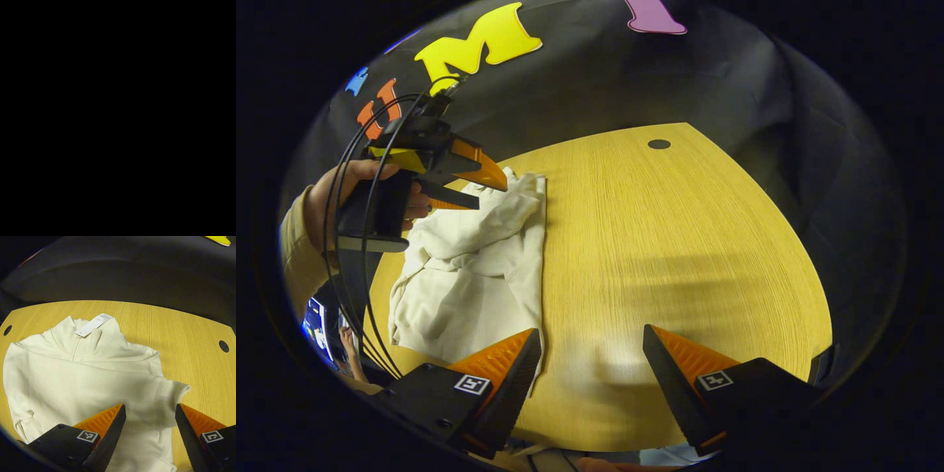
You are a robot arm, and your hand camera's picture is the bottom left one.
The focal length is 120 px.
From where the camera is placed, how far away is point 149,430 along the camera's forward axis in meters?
0.185

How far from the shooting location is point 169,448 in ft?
0.509

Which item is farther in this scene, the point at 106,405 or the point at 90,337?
the point at 90,337

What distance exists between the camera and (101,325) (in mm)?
321

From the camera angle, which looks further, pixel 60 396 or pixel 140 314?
pixel 140 314

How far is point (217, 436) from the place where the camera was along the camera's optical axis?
0.043m

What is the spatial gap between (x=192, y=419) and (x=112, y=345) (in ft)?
0.793

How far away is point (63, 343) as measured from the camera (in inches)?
11.31

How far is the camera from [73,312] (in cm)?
35.7

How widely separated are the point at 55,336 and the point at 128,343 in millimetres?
206

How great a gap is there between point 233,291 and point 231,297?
0.025 metres

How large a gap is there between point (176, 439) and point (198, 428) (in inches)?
7.07

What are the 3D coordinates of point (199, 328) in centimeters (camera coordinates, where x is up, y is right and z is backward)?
(10.4, 26.2, -31.1)

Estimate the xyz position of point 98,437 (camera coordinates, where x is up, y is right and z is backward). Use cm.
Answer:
(-7.8, -2.4, -7.5)

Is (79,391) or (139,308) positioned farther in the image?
(139,308)

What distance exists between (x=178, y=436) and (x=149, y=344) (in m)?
0.274

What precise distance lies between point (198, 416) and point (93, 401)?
0.191 meters

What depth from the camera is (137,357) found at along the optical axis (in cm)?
26.9

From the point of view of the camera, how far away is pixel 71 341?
0.957ft

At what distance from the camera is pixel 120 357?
26.9cm

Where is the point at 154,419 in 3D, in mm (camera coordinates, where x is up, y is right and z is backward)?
(-153, 65, -194)
